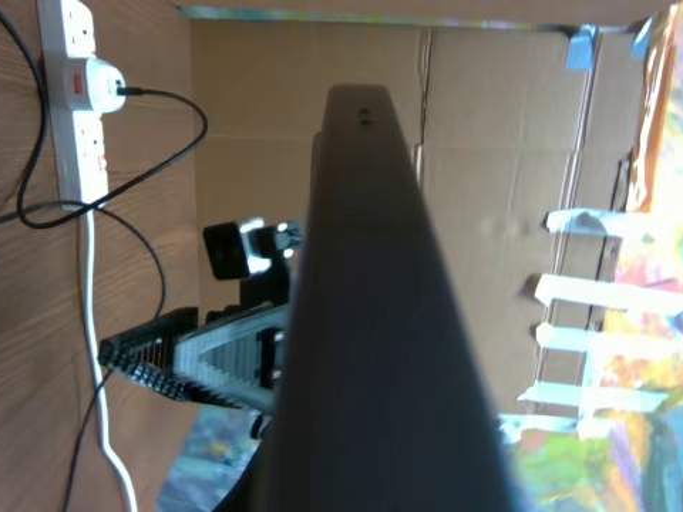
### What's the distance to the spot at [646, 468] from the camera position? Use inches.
about 44.5 in

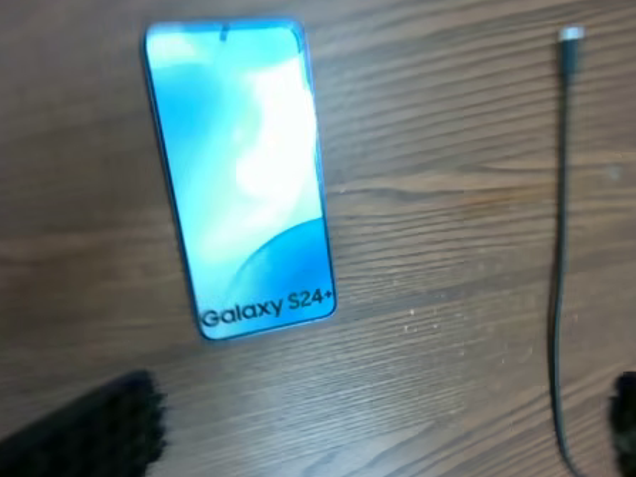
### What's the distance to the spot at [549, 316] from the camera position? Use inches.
about 12.2 in

